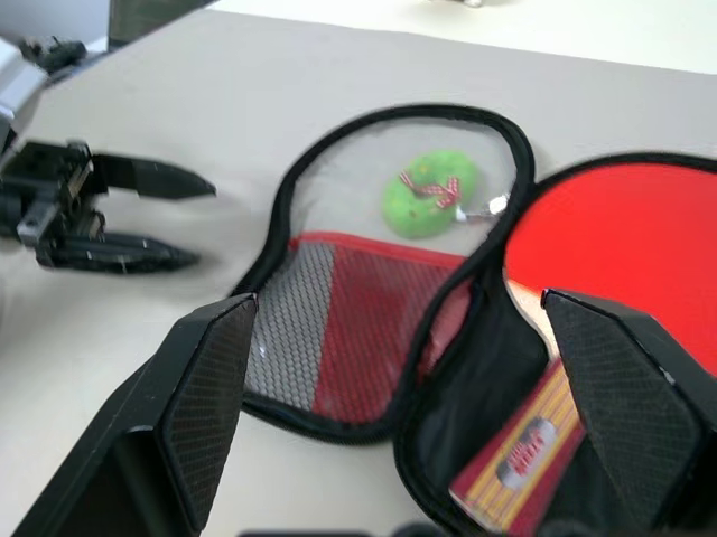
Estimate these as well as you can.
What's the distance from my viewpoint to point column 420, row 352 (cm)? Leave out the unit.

23.1

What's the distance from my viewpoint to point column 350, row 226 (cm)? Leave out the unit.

30.7

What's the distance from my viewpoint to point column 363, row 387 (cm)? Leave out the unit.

22.6

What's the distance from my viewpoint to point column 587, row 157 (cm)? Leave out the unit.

31.9

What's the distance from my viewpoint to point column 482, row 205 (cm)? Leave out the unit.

29.6

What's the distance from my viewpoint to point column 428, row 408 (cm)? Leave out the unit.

20.8

